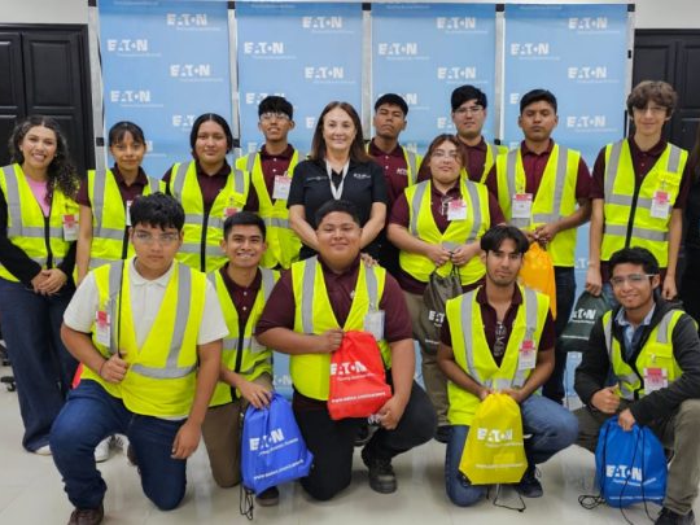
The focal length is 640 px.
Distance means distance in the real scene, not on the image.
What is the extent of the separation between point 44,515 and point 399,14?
3455 mm

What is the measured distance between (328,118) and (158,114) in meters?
1.63

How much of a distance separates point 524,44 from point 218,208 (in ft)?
7.97

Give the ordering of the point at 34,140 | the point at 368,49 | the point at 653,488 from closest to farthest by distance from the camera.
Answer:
the point at 653,488 < the point at 34,140 < the point at 368,49

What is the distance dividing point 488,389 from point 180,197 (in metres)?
1.72

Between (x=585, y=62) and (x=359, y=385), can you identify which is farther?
(x=585, y=62)

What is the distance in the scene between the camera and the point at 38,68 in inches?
204

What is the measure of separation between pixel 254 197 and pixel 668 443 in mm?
2194

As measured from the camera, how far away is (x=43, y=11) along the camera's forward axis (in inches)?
204

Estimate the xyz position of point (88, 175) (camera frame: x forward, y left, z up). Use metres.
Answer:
(3.08, 1.25, 0.42)

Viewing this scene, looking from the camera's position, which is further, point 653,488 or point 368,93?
point 368,93

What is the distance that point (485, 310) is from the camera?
2.64 m

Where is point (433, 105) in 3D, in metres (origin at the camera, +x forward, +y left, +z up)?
(4.30, -0.57, 1.06)

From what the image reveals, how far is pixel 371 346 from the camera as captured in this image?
8.37ft

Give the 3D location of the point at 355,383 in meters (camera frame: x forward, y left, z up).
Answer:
(2.52, -0.02, -0.48)

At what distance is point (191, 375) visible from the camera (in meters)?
2.49

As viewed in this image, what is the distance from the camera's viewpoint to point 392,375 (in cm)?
267

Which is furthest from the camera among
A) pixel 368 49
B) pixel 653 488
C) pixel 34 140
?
pixel 368 49

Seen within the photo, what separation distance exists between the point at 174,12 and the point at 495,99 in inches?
85.6

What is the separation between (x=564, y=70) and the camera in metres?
4.25

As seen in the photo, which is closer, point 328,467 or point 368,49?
point 328,467

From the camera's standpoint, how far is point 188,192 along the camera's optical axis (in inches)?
124

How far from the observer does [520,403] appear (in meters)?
2.63
